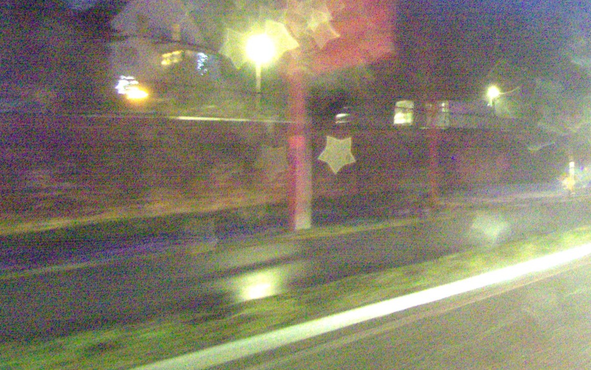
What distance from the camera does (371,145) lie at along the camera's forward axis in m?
21.3

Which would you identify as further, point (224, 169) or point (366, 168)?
point (366, 168)

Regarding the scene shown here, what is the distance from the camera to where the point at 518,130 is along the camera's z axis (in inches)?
1416

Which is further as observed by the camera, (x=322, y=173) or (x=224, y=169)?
(x=322, y=173)

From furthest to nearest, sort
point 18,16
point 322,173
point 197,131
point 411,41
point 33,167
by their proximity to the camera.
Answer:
1. point 18,16
2. point 322,173
3. point 197,131
4. point 411,41
5. point 33,167

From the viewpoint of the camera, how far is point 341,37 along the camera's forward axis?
809cm

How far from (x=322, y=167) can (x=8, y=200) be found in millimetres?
10400

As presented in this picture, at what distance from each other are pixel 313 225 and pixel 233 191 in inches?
236

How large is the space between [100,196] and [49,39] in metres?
18.8

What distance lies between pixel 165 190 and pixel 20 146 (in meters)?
3.58

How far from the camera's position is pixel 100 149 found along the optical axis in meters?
12.6

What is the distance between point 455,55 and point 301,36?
505cm

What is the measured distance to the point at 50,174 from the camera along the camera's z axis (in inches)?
461

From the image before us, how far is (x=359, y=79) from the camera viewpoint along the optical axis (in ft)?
142

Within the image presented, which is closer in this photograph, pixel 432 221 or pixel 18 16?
pixel 432 221

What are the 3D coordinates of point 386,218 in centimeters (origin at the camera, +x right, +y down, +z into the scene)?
(205, 73, 1087)

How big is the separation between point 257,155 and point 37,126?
256 inches

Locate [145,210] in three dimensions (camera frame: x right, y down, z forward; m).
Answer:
(-3.86, 0.61, 13.42)

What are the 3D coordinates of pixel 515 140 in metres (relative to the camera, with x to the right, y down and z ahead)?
(16.81, -3.22, 35.40)

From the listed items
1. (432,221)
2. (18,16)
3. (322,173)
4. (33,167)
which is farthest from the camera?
(18,16)

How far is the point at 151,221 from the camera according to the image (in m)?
12.7

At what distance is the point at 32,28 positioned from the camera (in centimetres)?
2731

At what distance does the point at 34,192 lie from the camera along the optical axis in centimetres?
1146
